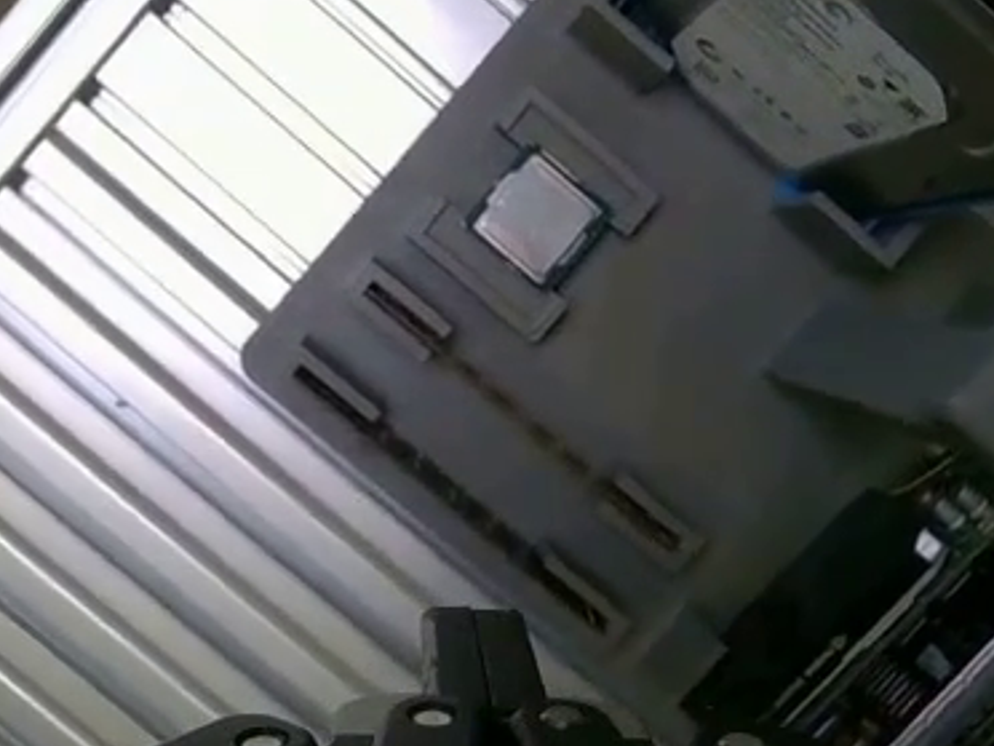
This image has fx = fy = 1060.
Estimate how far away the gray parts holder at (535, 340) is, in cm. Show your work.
Physical size: about 17.1 cm
Edge pixels: (439, 546), (773, 175)
Size in the image = sqrt((773 - 439)^2 + (546 - 175)^2) = 499 px
Depth = focal length * physical size / size in the image = 1060 * 17.1 / 499 = 36.3 cm
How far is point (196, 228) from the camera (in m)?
0.37
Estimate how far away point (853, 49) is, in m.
0.25
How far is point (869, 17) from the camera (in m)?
0.24
